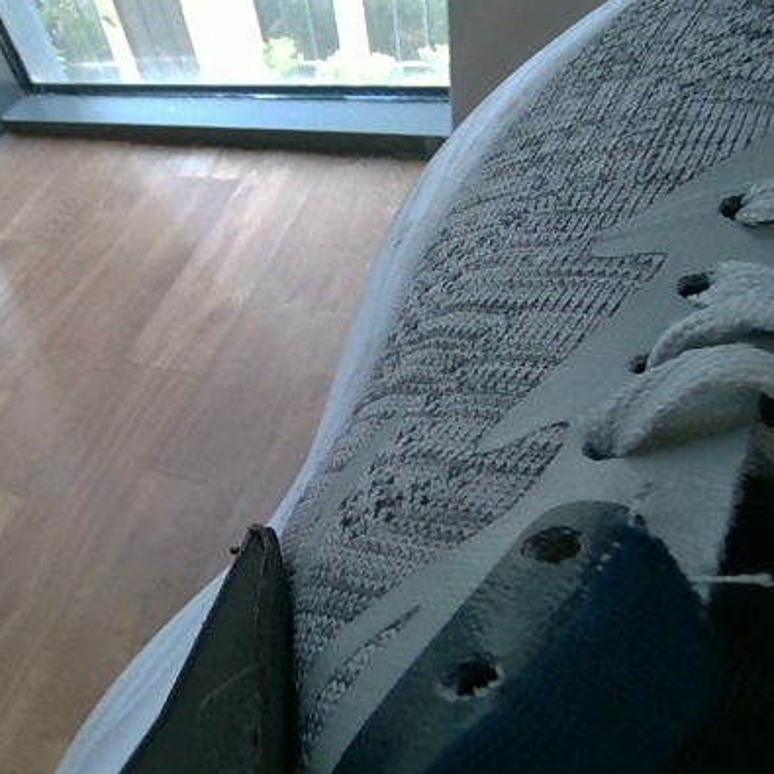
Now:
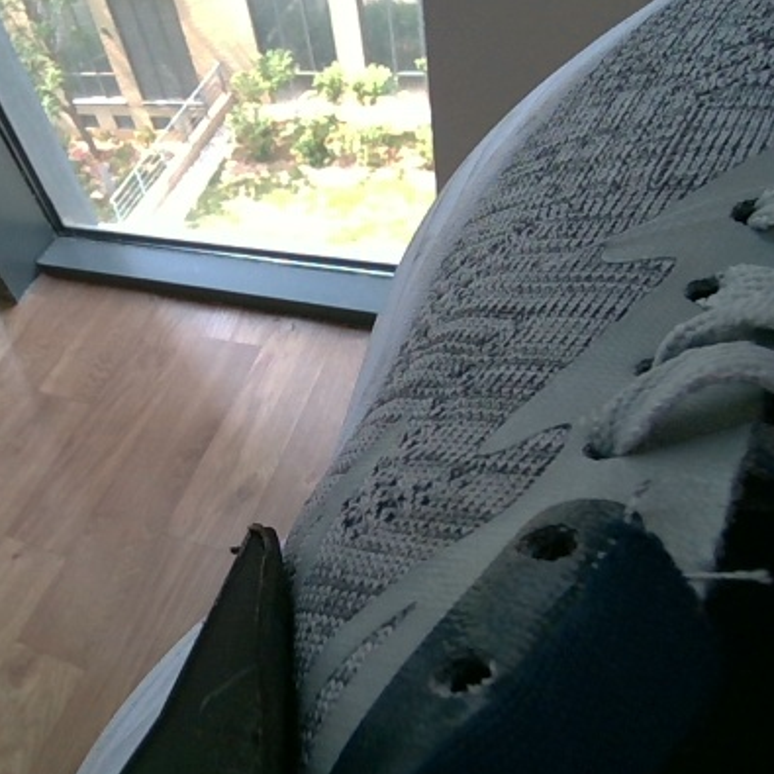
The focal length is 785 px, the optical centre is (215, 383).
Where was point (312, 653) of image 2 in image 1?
on the gripper
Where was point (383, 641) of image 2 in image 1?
on the gripper
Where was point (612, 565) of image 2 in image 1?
on the gripper
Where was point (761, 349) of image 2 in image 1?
on the gripper
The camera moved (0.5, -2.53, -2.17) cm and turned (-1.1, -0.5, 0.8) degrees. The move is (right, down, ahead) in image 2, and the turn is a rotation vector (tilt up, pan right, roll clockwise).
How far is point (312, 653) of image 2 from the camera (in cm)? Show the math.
In image 1: it moves with the camera, so can't triangulate
Depth by eye ~ 7.9 cm
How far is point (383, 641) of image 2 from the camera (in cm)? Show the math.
In image 1: it moves with the camera, so can't triangulate
Depth by eye ~ 7.5 cm
